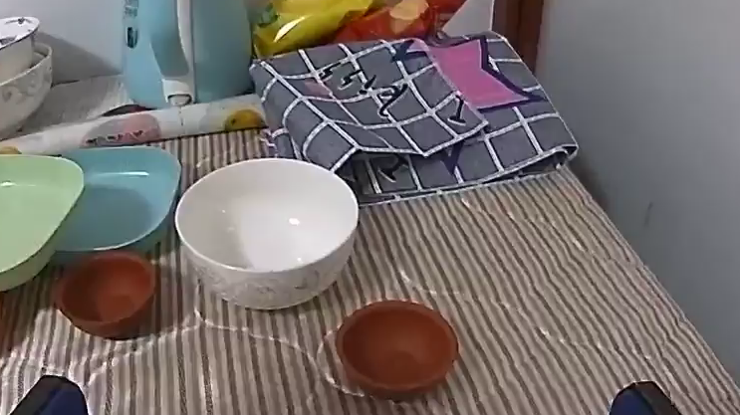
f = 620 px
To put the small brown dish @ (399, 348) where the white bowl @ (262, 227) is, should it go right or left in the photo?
left
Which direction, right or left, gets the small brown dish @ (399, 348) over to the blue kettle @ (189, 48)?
left
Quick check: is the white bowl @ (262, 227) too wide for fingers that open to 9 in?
no
